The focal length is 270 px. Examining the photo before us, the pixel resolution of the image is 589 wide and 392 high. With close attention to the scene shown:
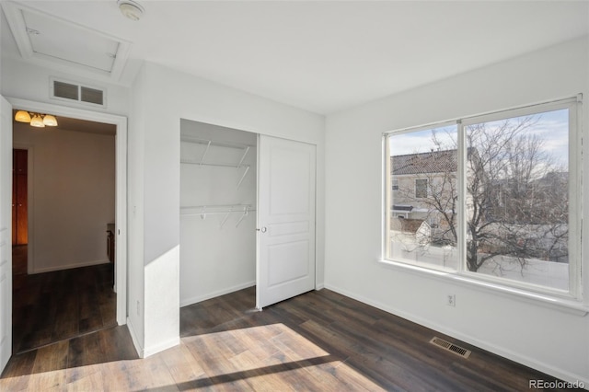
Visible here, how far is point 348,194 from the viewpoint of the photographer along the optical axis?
145 inches

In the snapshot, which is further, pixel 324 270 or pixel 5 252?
pixel 324 270

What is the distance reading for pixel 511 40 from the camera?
2.04 metres

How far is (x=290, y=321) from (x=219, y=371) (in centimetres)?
100

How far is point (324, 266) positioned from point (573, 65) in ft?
11.0

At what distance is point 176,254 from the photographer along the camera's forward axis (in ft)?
8.27

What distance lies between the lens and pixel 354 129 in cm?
360

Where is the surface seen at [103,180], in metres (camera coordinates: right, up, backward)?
(-3.80, 0.30, -5.29)

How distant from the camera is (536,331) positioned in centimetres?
219

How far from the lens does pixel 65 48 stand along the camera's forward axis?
2.17m

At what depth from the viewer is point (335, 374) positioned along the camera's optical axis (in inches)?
83.5

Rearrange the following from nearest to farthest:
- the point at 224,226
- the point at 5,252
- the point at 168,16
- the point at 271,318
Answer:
the point at 168,16, the point at 5,252, the point at 271,318, the point at 224,226

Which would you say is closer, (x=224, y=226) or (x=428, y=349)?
(x=428, y=349)

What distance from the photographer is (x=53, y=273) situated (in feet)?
15.0

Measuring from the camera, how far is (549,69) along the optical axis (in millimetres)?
2137

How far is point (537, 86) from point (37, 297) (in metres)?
6.00

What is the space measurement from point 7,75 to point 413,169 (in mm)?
3987

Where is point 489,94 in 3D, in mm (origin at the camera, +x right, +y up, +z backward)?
(1790, 935, -2443)

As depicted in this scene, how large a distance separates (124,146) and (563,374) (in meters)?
4.41

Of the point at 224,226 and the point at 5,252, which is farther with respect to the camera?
the point at 224,226

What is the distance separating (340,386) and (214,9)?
2.78 metres

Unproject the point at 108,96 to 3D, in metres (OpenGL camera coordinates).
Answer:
(-1.92, 1.03, -2.74)

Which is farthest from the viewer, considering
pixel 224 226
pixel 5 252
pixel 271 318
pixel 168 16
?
pixel 224 226
